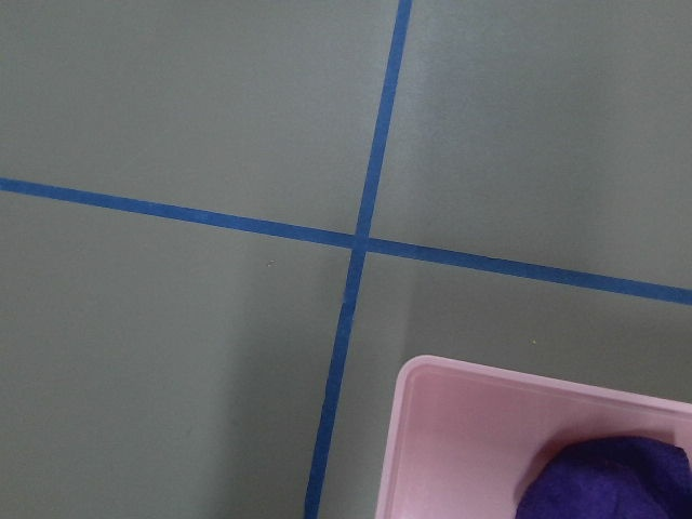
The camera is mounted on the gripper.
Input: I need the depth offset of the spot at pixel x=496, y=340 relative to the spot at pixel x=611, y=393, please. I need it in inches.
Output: 4.1 in
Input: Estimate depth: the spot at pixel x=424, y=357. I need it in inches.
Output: 9.5 in
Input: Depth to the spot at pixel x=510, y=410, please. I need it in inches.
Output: 12.9 in
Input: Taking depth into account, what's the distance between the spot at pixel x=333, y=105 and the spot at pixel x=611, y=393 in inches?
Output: 10.5 in
